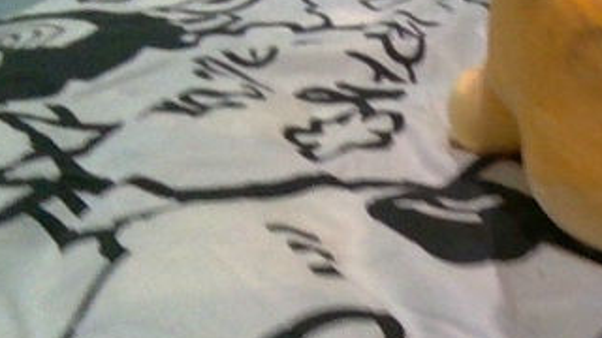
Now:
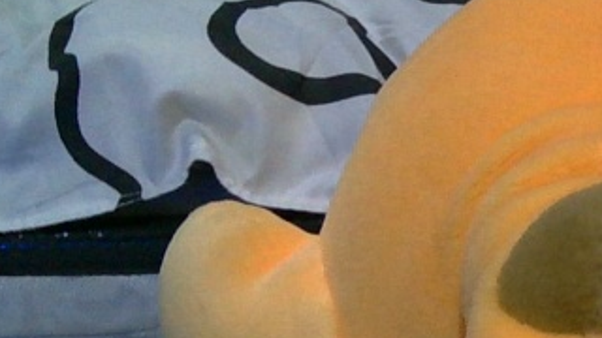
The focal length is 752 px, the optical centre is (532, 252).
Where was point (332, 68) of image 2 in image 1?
out of view
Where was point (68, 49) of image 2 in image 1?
out of view
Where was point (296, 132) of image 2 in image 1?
out of view
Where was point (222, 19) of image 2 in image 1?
out of view
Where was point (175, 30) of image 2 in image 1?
out of view
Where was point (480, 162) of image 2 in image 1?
out of view
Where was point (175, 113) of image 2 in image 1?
out of view
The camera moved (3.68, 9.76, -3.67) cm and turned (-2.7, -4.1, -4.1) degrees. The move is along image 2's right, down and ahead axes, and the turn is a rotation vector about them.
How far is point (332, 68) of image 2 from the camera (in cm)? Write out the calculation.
Same point in image 1: out of view, so can't triangulate
Depth by eye ≈ 24.8 cm
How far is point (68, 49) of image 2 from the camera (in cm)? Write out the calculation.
Same point in image 1: out of view, so can't triangulate
Depth by eye ≈ 23.1 cm
